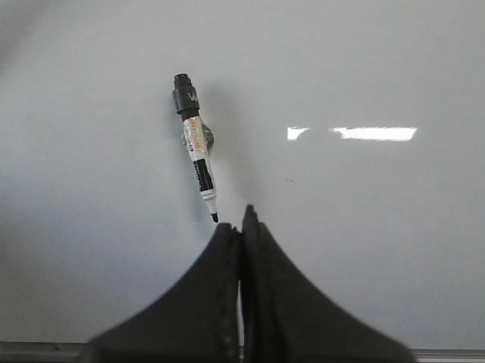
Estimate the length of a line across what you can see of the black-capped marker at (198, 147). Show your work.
Real span ~ 1.7 cm
Edges: (188, 150), (206, 146)
Span in pixels = sqrt((206 - 188)**2 + (150 - 146)**2) = 18 px
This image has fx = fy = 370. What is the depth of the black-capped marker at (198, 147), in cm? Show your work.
Depth = focal length * real span / span in pixels = 370 * 1.7 / 18 = 34.9 cm
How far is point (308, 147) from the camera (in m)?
0.354
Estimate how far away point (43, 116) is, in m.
0.366
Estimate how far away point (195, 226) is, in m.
0.359
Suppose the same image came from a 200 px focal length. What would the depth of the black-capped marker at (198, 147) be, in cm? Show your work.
Depth = focal length * real span / span in pixels = 200 * 1.7 / 18 = 18.9 cm
